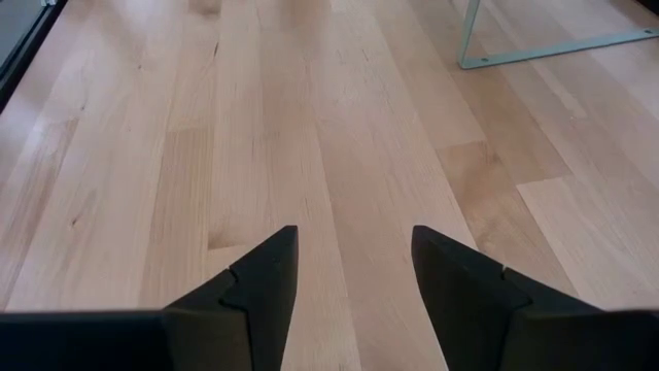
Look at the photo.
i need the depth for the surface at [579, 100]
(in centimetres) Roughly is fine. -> About 30 cm.
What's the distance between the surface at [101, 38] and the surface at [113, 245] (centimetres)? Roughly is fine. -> About 32 cm.
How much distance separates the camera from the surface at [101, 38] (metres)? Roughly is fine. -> About 0.42 m.
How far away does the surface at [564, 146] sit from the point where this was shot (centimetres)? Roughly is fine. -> About 27 cm.
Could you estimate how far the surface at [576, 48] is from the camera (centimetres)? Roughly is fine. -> About 34 cm.
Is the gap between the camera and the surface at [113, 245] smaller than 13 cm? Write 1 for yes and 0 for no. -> 0
